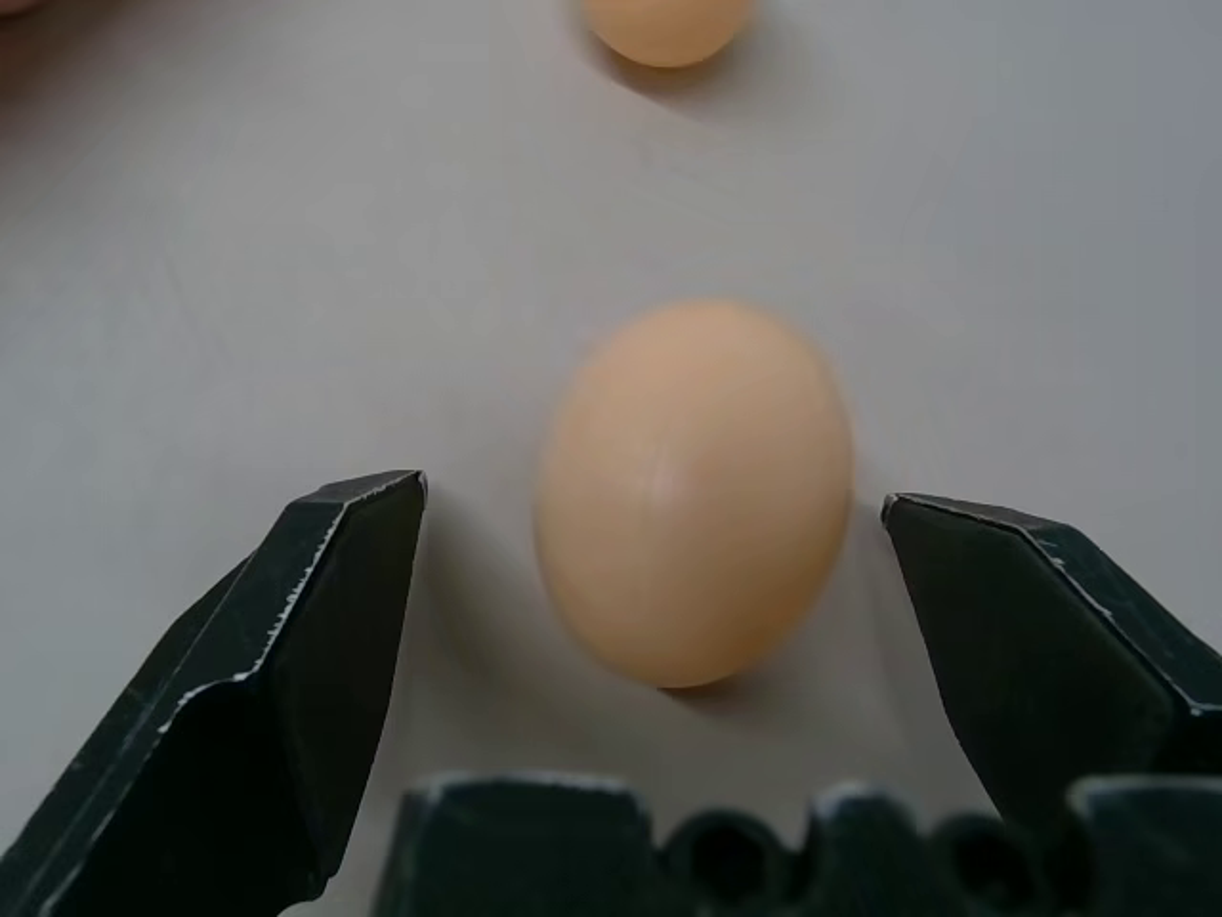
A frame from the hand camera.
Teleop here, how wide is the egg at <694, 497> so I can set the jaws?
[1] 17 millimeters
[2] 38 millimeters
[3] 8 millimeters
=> [2]
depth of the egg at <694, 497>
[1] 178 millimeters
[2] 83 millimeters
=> [2]
